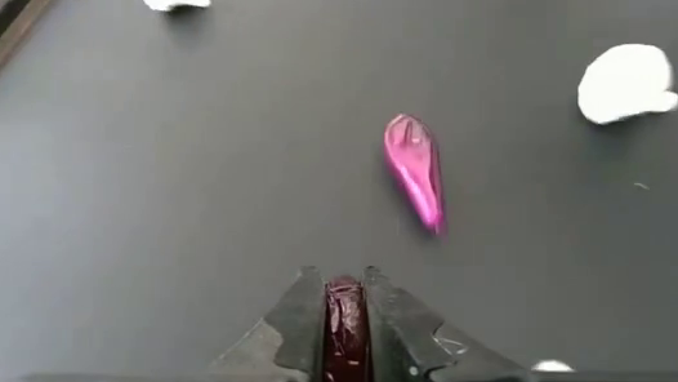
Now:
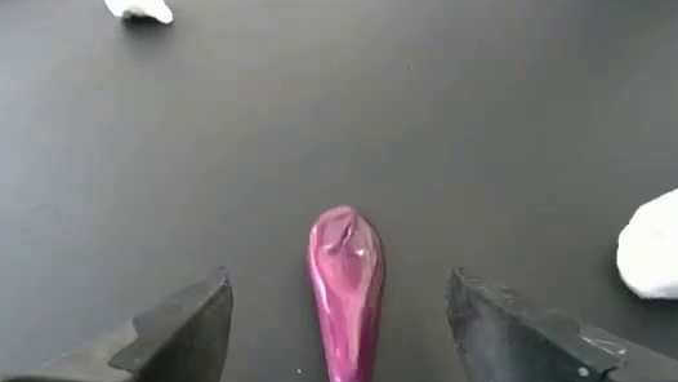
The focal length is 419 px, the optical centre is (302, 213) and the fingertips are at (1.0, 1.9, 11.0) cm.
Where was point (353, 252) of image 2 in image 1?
[413, 141]
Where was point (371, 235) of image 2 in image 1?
[423, 128]
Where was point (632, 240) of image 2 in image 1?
[587, 89]
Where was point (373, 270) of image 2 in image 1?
[429, 149]
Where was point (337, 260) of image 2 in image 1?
[405, 149]
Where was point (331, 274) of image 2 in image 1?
[408, 160]
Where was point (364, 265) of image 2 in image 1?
[423, 147]
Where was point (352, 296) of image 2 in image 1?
[420, 166]
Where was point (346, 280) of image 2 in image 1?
[414, 159]
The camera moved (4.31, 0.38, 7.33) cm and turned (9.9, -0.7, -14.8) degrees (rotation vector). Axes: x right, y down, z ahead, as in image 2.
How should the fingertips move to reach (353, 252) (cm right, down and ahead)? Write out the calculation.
In image 1: (413, 141)
Lens distortion: small
Without the rotation = (413, 141) rotated by (-9.9, 0.7, 14.8) degrees = (423, 244)
Disparity in x = 423 - 353 = 70 px
Pixels from centre = 423 - 302 = 121 px
Depth = (focal length * move right - pixels from centre * move ahead) / disparity = (419 * 4.31 - 121 * 7.33) / 70 = (1805.89 - 886.93) / 70 = 918.96 / 70 = 13.1 cm
Right of the camera = (x - centre x) * depth / focal length = (353 - 302) * 13.1 / 419 = 1.6 cm
Down from the camera = (y - centre y) * depth / focal length = (252 - 213) * 13.1 / 419 = 1.2 cm
Offset = (right, down, depth) - fingertips = (1.6, 1.2, 13.1) - (1.0, 1.9, 11.0) = (0.6, -0.7, 2.1) cm
Between the fingers? no
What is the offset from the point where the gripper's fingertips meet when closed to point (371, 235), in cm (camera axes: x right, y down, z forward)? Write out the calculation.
In image 1: (423, 128)
Lens distortion: small
Without the rotation = (423, 128) rotated by (-9.9, 0.7, 14.8) degrees = (435, 234)
Disparity in x = 435 - 371 = 64 px
Pixels from centre = 435 - 302 = 133 px
Depth = (focal length * move right - pixels from centre * move ahead) / disparity = (419 * 4.31 - 133 * 7.33) / 64 = (1805.89 - 974.89) / 64 = 831 / 64 = 13.0 cm
Right of the camera = (x - centre x) * depth / focal length = (371 - 302) * 13.0 / 419 = 2.1 cm
Down from the camera = (y - centre y) * depth / focal length = (235 - 213) * 13.0 / 419 = 0.7 cm
Offset = (right, down, depth) - fingertips = (2.1, 0.7, 13.0) - (1.0, 1.9, 11.0) = (1.1, -1.2, 2.0) cm
Between the fingers? no
